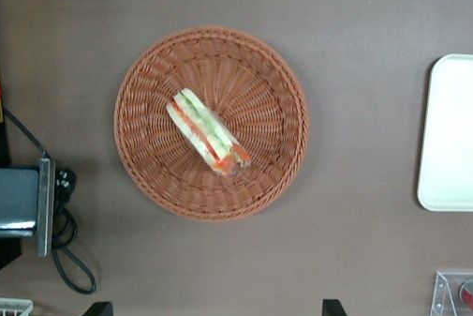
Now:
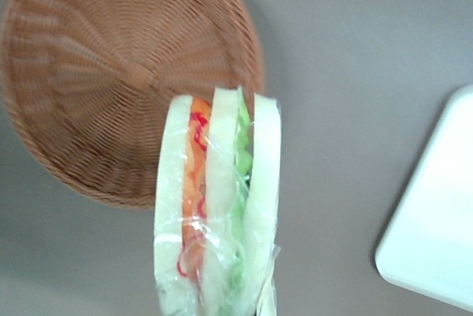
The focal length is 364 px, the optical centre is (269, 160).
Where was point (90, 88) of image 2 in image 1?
[180, 144]
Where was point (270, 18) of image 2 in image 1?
[290, 54]
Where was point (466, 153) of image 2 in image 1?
[455, 100]
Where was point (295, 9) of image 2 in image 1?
[306, 43]
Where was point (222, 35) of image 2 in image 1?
[263, 76]
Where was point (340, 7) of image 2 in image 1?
[335, 31]
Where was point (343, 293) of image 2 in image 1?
[403, 233]
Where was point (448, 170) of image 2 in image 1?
[446, 116]
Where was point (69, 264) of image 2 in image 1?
[195, 282]
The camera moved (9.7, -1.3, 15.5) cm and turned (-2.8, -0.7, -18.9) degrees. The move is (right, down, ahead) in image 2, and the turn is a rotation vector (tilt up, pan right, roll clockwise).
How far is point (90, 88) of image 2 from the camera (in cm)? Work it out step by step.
Same point in image 1: (180, 144)
Lens distortion: small
Corrected for the turn = (180, 144) rotated by (2.8, 0.7, 18.9) degrees = (197, 99)
Disparity in x = 197 - 90 = 107 px
Pixels from centre = 197 - 269 = -72 px
Depth = (focal length * move right - pixels from centre * move ahead) / disparity = (364 * 9.7 - (-72) * 15.5) / 107 = (3530.8 - (-1116)) / 107 = 4646.8 / 107 = 43.4 cm
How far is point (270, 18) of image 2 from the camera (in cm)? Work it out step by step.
Same point in image 1: (290, 54)
Lens distortion: small
Corrected for the turn = (290, 54) rotated by (2.8, 0.7, 18.9) degrees = (331, 48)
Disparity in x = 331 - 270 = 61 px
Pixels from centre = 331 - 269 = 62 px
Depth = (focal length * move right - pixels from centre * move ahead) / disparity = (364 * 9.7 - 62 * 15.5) / 61 = (3530.8 - 961) / 61 = 2569.8 / 61 = 42.1 cm
